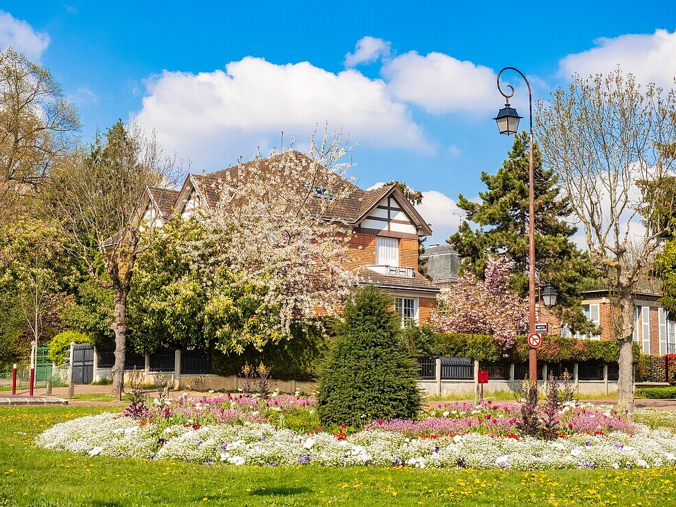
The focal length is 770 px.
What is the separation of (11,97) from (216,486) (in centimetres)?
4528

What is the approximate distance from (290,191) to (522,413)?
20.4 m

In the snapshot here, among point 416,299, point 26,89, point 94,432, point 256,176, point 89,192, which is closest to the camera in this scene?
point 94,432

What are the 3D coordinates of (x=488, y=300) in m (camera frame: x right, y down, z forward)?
(8.10, 2.53, 41.00)

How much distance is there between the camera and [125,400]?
24.7 metres

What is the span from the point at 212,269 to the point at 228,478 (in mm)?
20376

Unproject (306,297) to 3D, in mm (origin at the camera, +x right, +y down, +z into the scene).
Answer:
(-1200, 1708, 29554)

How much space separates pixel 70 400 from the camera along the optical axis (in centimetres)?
2498

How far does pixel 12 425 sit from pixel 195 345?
14.7 metres

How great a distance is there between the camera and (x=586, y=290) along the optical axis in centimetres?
4879

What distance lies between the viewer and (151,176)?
93.7 ft

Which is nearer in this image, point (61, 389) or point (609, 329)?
point (61, 389)

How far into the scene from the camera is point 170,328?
30.0 metres

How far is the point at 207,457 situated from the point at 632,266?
2143 centimetres

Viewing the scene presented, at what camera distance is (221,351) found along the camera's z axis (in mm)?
30060

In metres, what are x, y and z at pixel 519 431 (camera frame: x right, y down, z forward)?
(3.18, 3.10, 13.32)

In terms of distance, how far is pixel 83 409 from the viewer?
2116cm

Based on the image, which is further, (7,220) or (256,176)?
(7,220)

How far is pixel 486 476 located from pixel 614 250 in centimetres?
1699

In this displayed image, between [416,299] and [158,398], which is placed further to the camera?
[416,299]

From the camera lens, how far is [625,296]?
2673 cm

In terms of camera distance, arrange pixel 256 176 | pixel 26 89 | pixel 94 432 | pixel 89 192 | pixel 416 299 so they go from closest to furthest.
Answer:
pixel 94 432 < pixel 89 192 < pixel 256 176 < pixel 416 299 < pixel 26 89

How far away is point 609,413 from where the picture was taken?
15.3 m
